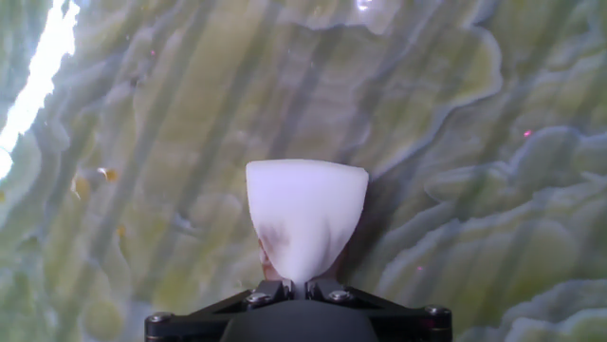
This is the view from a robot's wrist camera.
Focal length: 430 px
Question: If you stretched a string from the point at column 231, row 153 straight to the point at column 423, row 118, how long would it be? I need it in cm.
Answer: approximately 12.2 cm

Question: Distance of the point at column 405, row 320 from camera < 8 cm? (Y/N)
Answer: N

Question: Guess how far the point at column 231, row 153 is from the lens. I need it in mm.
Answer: approximately 274 mm

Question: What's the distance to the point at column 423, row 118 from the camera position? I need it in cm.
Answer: approximately 26.5 cm

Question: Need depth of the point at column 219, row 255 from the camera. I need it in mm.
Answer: approximately 277 mm

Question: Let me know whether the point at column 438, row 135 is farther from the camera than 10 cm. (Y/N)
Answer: Y

